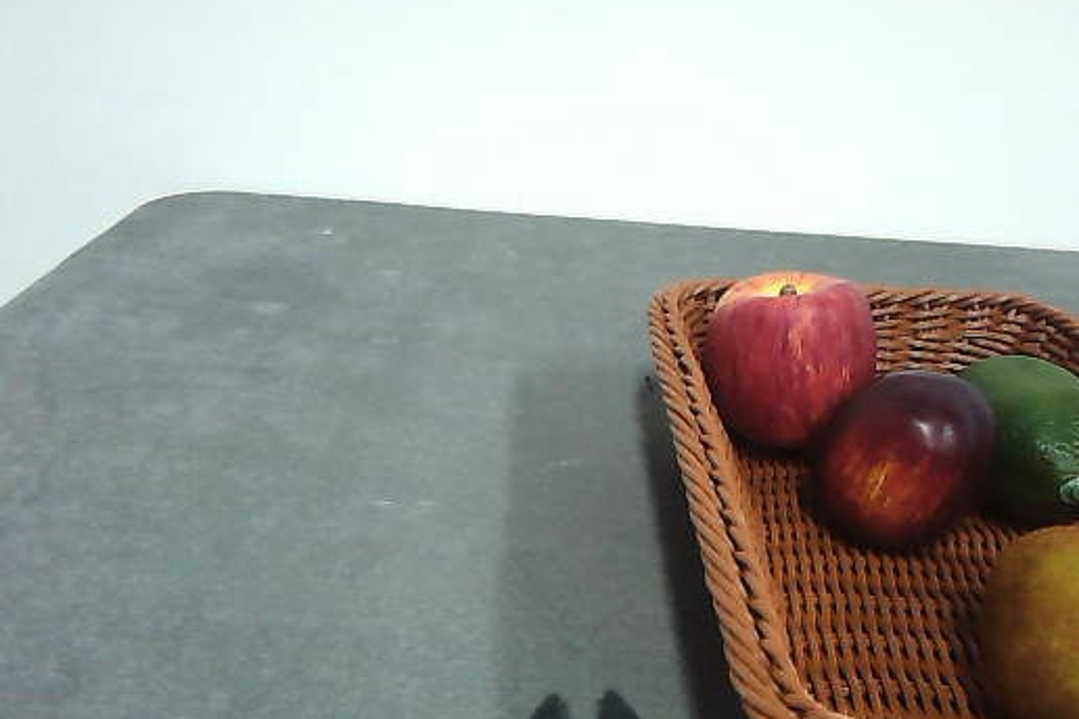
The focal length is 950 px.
Prompt: For a grab at the centre of this view, which way would the grab be too far relative to the small green fruit seen at column 1042, row 435, right or left?
Response: left

Prompt: Compared with the right side of the image, does the left side show more or less of the dark red fruit seen at column 898, row 458?
Response: less

Prompt: Suppose another picture is butted against this photo's left edge. Is the small green fruit seen at column 1042, row 435 nearer that shared border than the opposite edge?
Response: no

